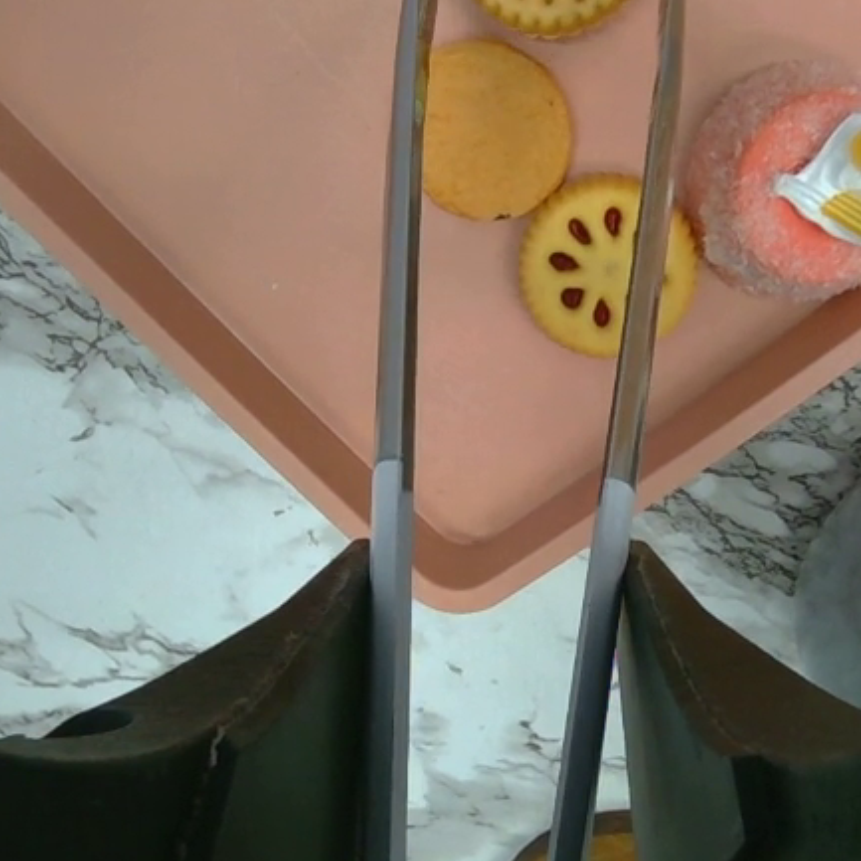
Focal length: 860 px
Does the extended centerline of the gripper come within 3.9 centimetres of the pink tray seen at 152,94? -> no
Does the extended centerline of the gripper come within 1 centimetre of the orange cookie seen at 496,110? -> no
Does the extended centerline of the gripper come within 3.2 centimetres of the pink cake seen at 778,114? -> no
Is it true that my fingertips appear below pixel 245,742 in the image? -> No.
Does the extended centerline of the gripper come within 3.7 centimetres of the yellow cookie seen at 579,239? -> yes
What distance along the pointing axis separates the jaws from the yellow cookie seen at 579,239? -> Around 3.8 inches forward.
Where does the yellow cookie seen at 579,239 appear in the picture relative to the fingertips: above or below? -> In the picture, the yellow cookie seen at 579,239 is above the fingertips.
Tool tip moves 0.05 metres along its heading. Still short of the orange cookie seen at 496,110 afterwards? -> yes
